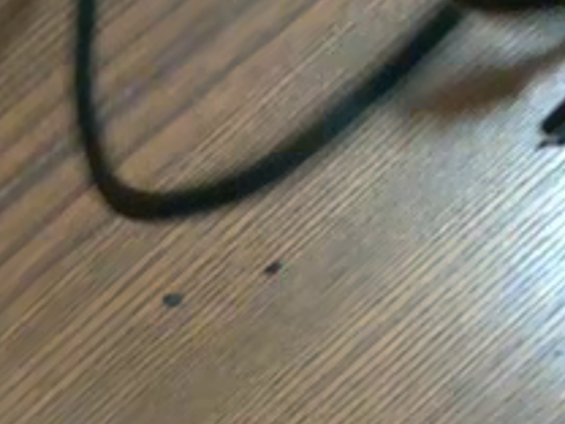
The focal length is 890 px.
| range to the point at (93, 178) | 21 centimetres |
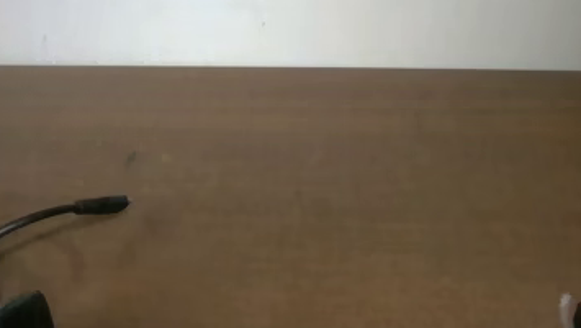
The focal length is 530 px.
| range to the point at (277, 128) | 50 centimetres |
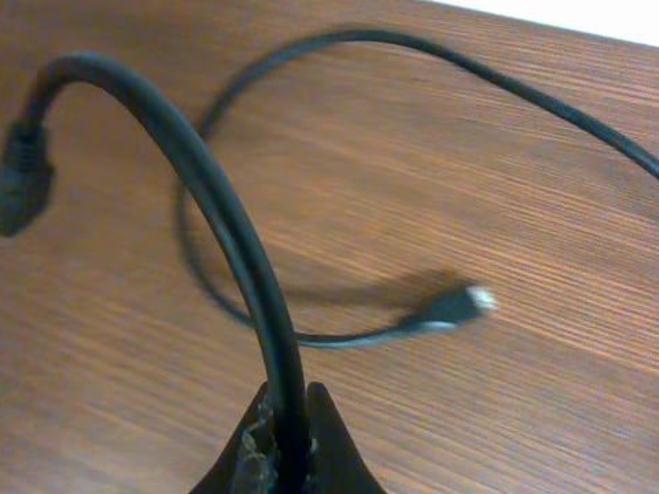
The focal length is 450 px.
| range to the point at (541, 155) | 22 centimetres |
